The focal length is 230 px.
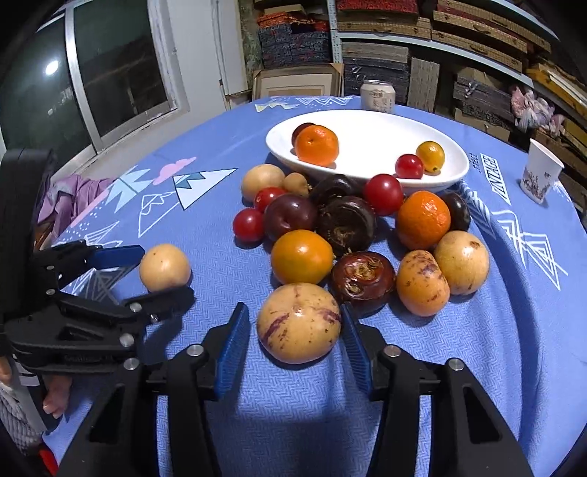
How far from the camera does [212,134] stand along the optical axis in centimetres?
40.1

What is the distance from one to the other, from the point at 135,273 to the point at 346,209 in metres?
0.193

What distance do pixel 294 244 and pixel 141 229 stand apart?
0.658ft

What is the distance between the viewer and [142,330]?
90mm

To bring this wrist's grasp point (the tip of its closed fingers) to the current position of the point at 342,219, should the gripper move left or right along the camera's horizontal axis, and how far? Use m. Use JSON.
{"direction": "right", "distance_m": 0.030}

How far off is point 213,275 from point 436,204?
0.563 feet

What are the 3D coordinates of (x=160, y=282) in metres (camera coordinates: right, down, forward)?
(-0.092, 0.022, 0.135)

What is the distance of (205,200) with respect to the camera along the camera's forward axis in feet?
0.779

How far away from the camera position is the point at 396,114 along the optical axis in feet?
1.278

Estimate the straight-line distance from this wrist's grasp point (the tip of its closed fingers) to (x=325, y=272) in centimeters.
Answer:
2.9

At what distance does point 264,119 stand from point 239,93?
1.228m

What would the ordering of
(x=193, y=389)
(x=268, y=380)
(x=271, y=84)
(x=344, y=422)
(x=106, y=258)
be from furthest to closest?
1. (x=271, y=84)
2. (x=106, y=258)
3. (x=268, y=380)
4. (x=344, y=422)
5. (x=193, y=389)

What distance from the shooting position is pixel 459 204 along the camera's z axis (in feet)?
0.451

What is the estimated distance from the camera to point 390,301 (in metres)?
0.135

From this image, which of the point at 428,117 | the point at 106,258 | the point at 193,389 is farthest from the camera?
the point at 428,117

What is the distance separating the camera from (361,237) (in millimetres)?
143

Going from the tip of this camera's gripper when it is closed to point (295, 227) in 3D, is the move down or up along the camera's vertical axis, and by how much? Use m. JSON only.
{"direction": "up", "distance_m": 0.052}

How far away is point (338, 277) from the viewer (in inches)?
5.03

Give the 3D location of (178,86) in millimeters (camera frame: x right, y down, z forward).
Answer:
(-702, -992, 956)

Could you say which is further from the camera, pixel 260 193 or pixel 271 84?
pixel 271 84

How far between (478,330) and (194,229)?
0.252 m

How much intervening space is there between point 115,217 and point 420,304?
1.200ft

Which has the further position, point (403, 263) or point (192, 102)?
point (192, 102)

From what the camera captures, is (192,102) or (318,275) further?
(192,102)

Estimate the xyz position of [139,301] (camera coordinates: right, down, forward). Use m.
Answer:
(-0.089, 0.029, 0.105)

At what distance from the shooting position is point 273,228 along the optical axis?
0.156 meters

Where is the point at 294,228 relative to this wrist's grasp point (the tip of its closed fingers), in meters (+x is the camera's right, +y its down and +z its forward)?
(-0.002, -0.051, 0.023)
